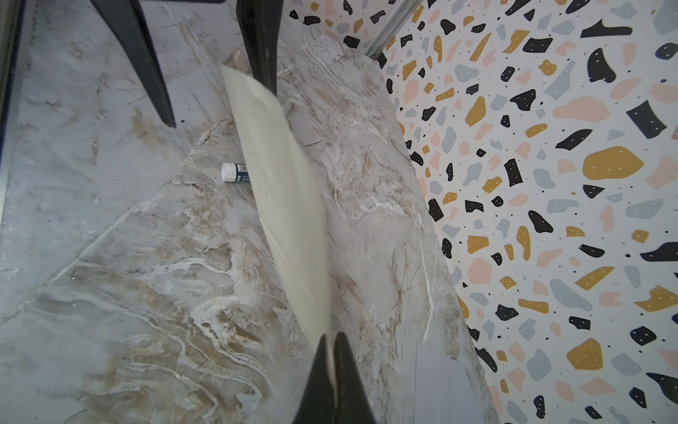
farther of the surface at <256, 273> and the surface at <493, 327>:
surface at <493, 327>
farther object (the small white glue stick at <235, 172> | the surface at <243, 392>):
small white glue stick at <235, 172>
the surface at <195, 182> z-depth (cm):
32.5
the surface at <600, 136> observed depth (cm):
42.0
